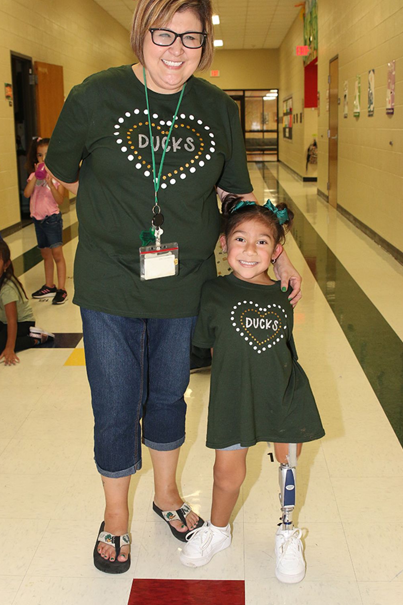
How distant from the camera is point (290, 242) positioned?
682cm

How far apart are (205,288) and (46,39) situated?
888cm

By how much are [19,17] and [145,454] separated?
290 inches

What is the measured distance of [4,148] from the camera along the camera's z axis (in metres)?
7.85

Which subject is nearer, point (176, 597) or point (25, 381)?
point (176, 597)

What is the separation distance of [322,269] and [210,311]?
3.96 meters

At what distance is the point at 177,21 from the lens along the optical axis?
1.45m

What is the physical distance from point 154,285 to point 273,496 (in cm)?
91

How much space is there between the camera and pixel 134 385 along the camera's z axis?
172cm

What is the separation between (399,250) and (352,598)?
4634mm

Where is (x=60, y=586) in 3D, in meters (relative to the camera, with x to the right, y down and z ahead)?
(-0.36, 0.72, 1.71)

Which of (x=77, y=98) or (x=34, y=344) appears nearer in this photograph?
(x=77, y=98)

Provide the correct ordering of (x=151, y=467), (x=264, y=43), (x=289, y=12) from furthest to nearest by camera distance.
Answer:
1. (x=264, y=43)
2. (x=289, y=12)
3. (x=151, y=467)

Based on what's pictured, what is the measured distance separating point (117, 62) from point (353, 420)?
1419cm

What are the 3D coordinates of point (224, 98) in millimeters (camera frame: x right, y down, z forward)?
(58, -507, 1673)

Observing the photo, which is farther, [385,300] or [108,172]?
[385,300]

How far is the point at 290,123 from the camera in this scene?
55.9 feet

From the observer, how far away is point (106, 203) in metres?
1.55

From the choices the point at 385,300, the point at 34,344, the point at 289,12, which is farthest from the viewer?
the point at 289,12

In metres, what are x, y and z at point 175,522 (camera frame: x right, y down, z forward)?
(-0.08, 0.63, 1.93)

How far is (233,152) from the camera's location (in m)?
1.71

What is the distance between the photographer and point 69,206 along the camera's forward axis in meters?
10.5

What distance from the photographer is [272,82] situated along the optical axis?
2074cm
